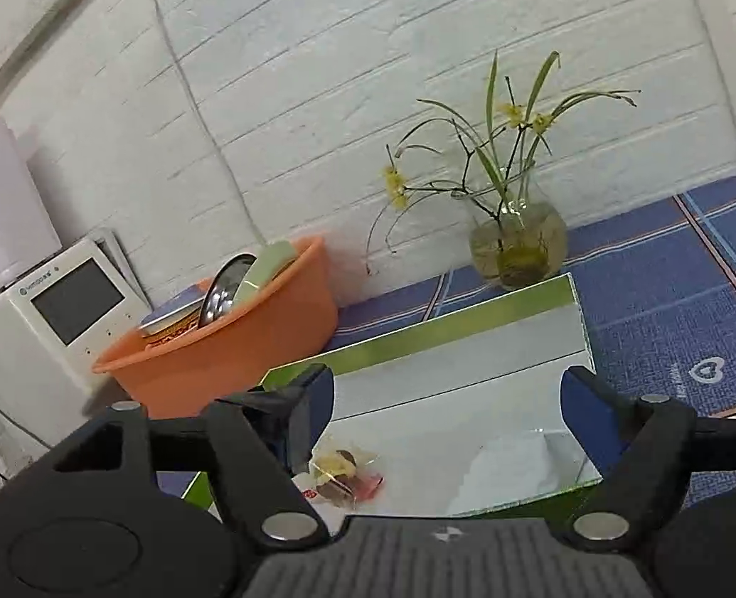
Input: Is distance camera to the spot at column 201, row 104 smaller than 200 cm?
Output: Yes.
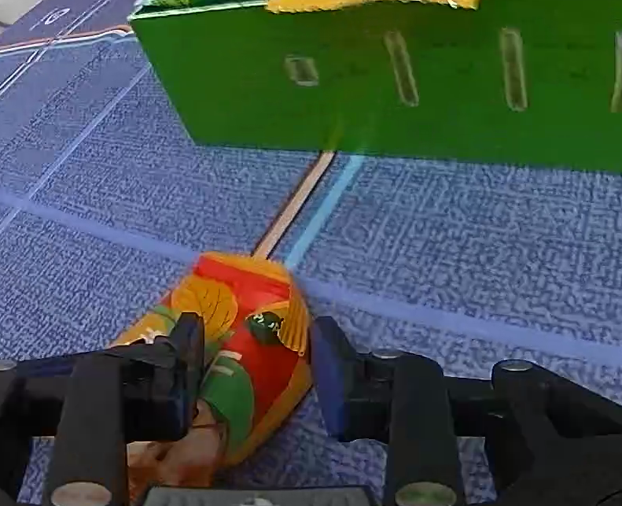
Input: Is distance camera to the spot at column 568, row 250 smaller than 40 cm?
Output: Yes.
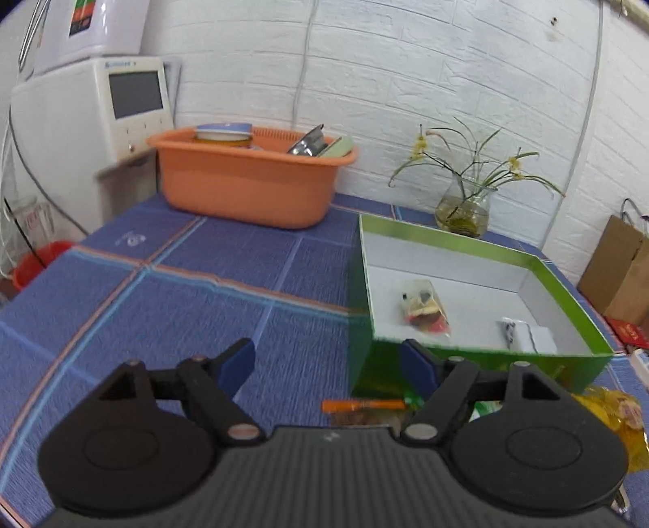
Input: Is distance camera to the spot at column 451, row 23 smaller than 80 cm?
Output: Yes.
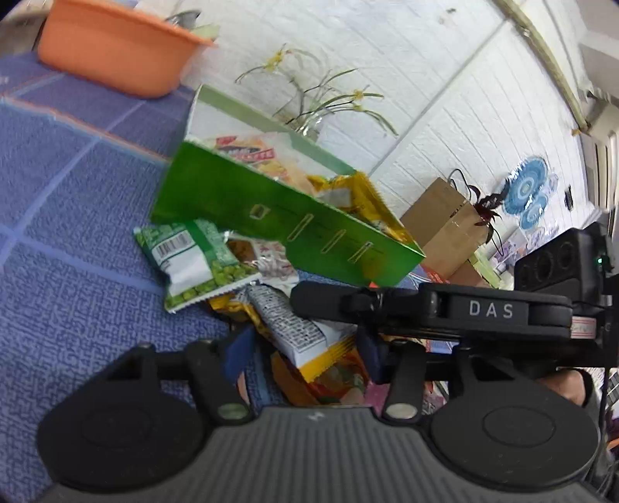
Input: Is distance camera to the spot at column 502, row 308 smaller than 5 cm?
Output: No.
